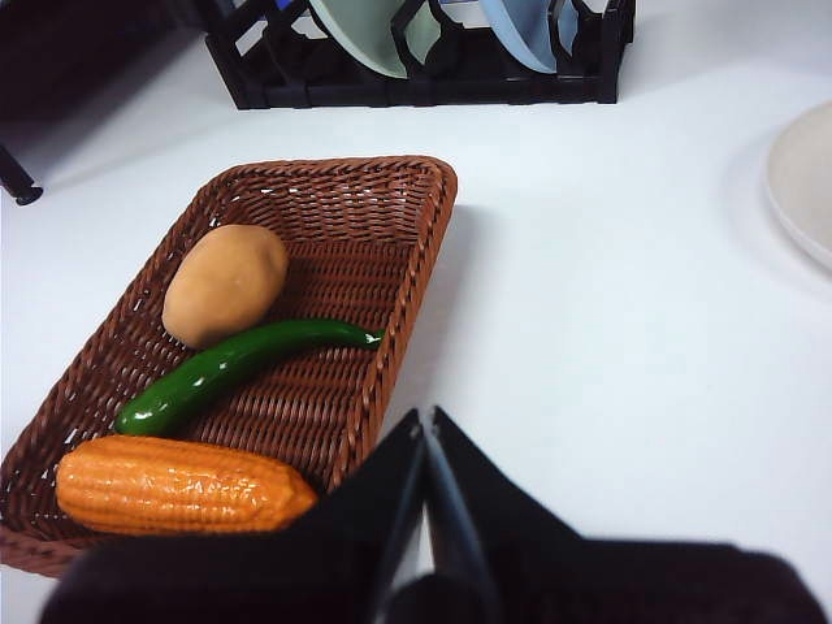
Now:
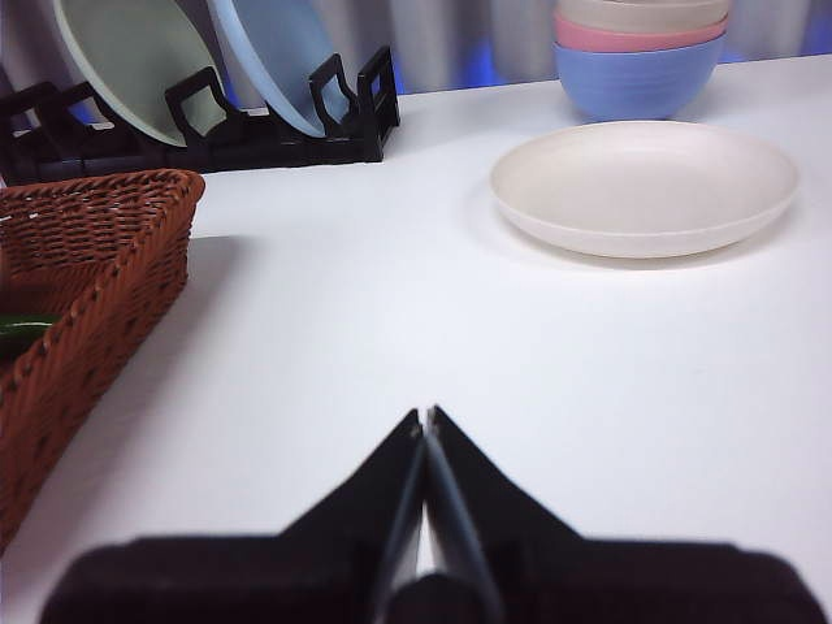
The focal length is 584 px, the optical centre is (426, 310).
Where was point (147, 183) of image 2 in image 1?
[398, 171]
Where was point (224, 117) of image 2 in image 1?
[439, 34]
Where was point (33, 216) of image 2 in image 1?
[292, 191]
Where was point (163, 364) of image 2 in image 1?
[425, 370]
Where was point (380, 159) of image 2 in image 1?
[615, 98]
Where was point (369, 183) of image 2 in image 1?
[606, 134]
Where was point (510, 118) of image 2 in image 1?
[776, 38]
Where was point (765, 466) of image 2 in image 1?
out of view
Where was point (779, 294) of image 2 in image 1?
out of view
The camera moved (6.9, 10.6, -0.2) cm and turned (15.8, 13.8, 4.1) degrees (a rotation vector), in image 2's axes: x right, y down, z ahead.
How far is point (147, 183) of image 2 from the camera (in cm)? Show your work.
Match in image 1: (398, 171)
Lens distortion: small
Without the rotation = (398, 171) rotated by (-15.8, -13.8, -4.1) degrees = (250, 340)
Parallax in y = 340 - 183 = 157 px
Pixels from centre = 340 - 310 = 30 px
Depth = (focal length * move down - pixels from centre * move ahead) / parallax = (584 * 10.6 - 30 * (-0.2)) / 157 = (6190.4 - (-6)) / 157 = 6196.4 / 157 = 39.5 cm
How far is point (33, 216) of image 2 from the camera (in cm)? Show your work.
Match in image 1: (292, 191)
Lens distortion: small
Without the rotation = (292, 191) rotated by (-15.8, -13.8, -4.1) degrees = (132, 367)
Parallax in y = 367 - 216 = 151 px
Pixels from centre = 367 - 310 = 57 px
Depth = (focal length * move down - pixels from centre * move ahead) / parallax = (584 * 10.6 - 57 * (-0.2)) / 151 = (6190.4 - (-11.4)) / 151 = 6201.8 / 151 = 41.1 cm
